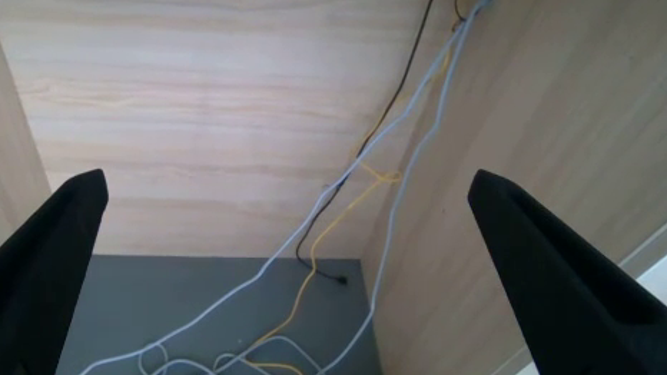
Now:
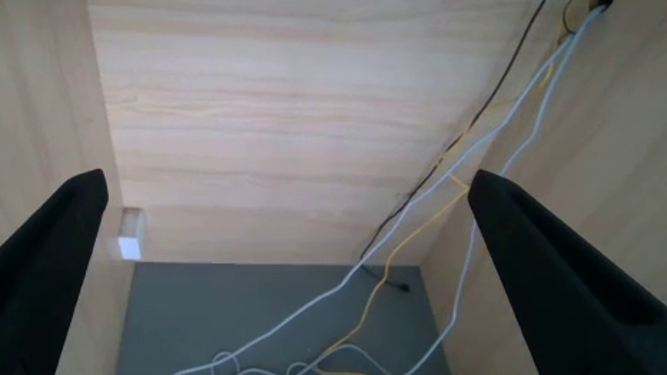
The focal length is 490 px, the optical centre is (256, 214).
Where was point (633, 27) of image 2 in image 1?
[513, 13]
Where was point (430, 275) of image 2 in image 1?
[366, 267]
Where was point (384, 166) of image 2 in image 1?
[307, 157]
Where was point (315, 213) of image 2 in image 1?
[246, 205]
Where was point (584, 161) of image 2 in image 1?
[478, 147]
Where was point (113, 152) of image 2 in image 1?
[34, 143]
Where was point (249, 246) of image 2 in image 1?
[186, 238]
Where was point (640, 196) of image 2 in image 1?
[517, 179]
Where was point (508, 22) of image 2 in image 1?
[406, 10]
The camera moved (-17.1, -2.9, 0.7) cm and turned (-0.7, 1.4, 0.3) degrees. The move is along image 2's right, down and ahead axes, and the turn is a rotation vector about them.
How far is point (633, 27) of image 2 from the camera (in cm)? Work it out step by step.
Match in image 1: (513, 13)
Lens distortion: small
Without the rotation = (513, 13) rotated by (0.7, -1.4, -0.3) degrees = (498, 7)
Shift in x = 498 - 633 = -135 px
Pixels from centre = 498 - 256 = 242 px
Depth = (focal length * move right - pixels from centre * move ahead) / shift = (490 * (-17.1) - 242 * 0.7) / (-135) = (-8379 - 169.4) / (-135) = -8548.4 / (-135) = 63.3 cm
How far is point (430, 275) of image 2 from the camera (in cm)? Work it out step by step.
Match in image 1: (366, 267)
Lens distortion: small
Without the rotation = (366, 267) rotated by (0.7, -1.4, -0.3) degrees = (354, 260)
Shift in x = 354 - 430 = -76 px
Pixels from centre = 354 - 256 = 98 px
Depth = (focal length * move right - pixels from centre * move ahead) / shift = (490 * (-17.1) - 98 * 0.7) / (-76) = (-8379 - 68.6) / (-76) = -8447.6 / (-76) = 111.2 cm
